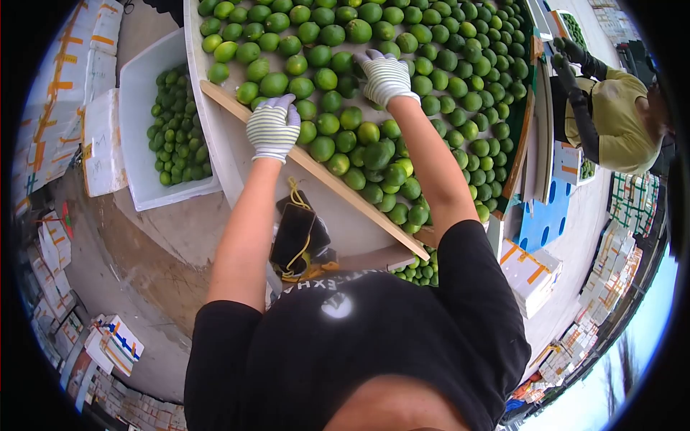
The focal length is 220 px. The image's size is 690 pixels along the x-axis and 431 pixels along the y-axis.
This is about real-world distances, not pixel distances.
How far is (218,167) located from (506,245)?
6.548ft

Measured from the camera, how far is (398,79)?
13.19 inches

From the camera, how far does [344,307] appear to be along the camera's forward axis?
0.736 feet

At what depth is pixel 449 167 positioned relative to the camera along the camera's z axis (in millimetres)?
306

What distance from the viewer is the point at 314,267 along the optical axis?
60.8 cm

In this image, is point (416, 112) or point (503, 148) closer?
point (416, 112)

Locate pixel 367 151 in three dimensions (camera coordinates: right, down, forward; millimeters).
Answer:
(41, -118, 460)

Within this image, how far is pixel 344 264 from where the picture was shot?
77.3cm

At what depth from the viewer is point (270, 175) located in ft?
1.153

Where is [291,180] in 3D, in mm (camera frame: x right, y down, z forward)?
(-133, -62, 500)

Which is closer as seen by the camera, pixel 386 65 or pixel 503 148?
pixel 386 65

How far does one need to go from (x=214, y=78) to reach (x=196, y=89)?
6.0cm

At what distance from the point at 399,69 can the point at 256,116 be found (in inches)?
10.83

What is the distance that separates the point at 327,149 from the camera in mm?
460

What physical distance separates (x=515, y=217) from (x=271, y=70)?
1.957m

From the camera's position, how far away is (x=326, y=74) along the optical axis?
1.288 feet

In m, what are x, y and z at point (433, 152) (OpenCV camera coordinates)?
(0.130, -0.083, 0.312)

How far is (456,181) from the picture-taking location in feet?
0.993

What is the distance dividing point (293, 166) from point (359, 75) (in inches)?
10.35

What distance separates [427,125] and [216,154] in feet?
1.323
